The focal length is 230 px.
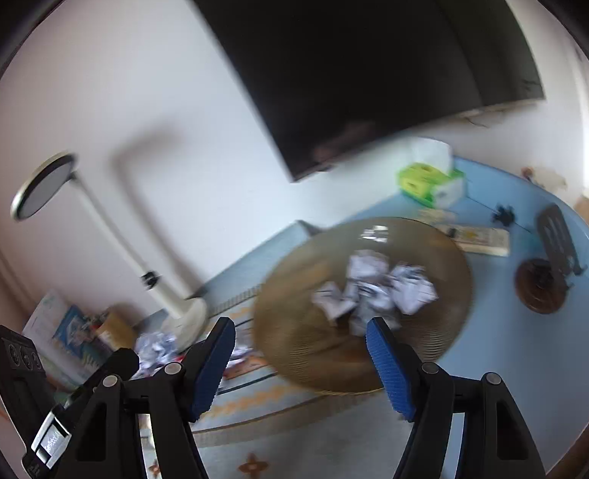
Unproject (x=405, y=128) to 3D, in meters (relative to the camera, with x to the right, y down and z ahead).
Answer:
(0.192, -0.201, 0.347)

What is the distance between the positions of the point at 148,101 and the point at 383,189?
0.543m

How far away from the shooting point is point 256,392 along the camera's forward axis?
0.864 ft

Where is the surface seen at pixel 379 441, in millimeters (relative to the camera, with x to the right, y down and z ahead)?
(82, 193, 153)

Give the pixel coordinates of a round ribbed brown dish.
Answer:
[296,333]

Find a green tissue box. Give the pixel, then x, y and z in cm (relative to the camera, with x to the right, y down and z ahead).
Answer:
(429, 183), at (25.4, -11.2, 38.2)

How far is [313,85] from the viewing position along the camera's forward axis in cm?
30.5

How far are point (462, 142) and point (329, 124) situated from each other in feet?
1.312

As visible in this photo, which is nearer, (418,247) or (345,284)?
(418,247)

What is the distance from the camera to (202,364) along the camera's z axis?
7.2 cm

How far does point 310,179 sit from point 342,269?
0.209 m

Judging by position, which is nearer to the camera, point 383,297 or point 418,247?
point 383,297

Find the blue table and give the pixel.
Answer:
(505, 344)

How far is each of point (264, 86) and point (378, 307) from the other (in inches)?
13.57

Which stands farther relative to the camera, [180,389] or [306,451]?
[306,451]

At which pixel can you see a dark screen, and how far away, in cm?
[372,67], 29.6 cm

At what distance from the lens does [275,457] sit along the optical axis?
176 millimetres

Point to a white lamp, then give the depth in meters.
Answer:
(106, 226), 0.355 meters

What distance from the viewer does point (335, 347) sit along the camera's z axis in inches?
10.05

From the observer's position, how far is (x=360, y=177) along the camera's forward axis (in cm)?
48.5

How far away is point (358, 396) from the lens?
206mm

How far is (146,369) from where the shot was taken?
35.0cm
